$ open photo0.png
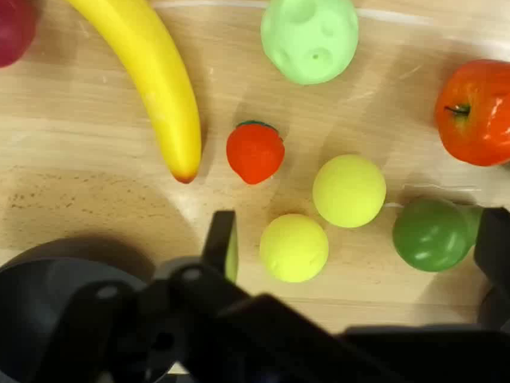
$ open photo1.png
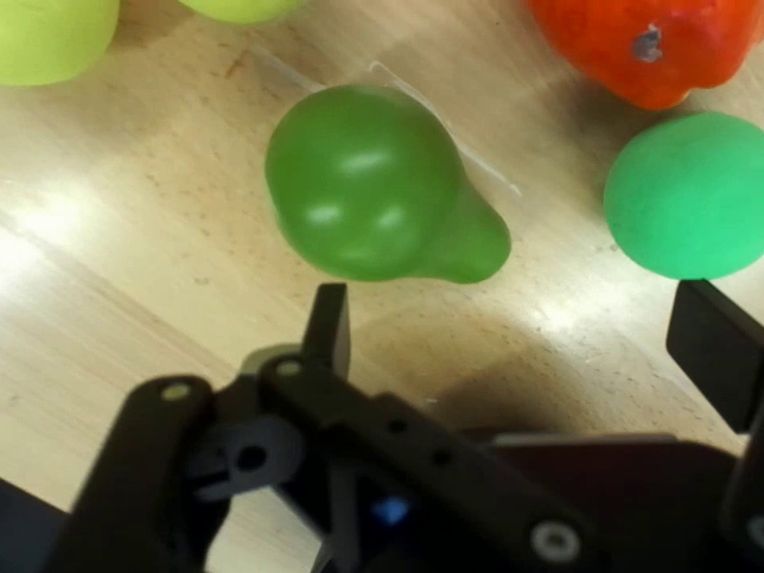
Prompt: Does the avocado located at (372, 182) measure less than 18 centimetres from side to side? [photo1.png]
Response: Yes

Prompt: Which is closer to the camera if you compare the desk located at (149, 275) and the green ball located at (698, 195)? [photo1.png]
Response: The green ball

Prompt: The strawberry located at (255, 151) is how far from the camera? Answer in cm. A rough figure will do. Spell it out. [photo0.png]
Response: Thirty-two centimetres

